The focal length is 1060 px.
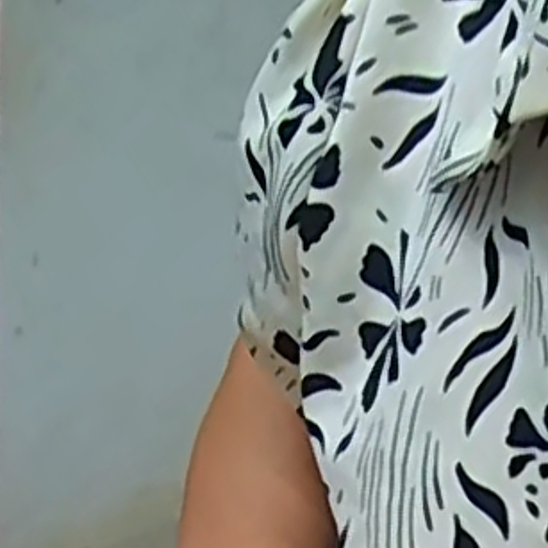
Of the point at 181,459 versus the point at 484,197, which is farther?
the point at 181,459

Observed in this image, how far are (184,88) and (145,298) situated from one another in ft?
1.316

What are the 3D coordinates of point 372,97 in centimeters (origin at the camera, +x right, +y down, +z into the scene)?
(2.4, -4.4, 26.4)

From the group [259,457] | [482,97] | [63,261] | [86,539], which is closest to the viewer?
[482,97]

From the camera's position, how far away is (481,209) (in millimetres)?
236

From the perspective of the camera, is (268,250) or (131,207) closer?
(268,250)

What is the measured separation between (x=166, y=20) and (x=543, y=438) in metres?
1.313

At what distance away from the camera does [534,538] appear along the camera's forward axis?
0.684 ft

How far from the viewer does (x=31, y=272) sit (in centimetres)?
149.9

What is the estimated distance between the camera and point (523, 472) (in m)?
0.213

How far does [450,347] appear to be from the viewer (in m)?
0.234

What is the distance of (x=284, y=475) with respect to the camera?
339mm

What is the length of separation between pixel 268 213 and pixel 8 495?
149.2cm

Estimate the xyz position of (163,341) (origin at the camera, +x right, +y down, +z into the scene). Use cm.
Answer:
(-19.6, 12.0, 187.1)

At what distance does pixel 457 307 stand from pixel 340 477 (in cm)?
5.6

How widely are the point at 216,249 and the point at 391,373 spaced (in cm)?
163.0

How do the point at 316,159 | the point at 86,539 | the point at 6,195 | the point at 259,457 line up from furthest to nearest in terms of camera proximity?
the point at 86,539
the point at 6,195
the point at 259,457
the point at 316,159

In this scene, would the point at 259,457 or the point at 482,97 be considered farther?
the point at 259,457

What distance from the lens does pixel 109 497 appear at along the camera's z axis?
186.0 cm

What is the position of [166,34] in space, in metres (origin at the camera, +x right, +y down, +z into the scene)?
(-0.149, -0.332, 1.464)

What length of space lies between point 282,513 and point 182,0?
1235 millimetres

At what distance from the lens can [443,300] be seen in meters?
0.238

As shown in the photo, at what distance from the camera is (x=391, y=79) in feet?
0.861
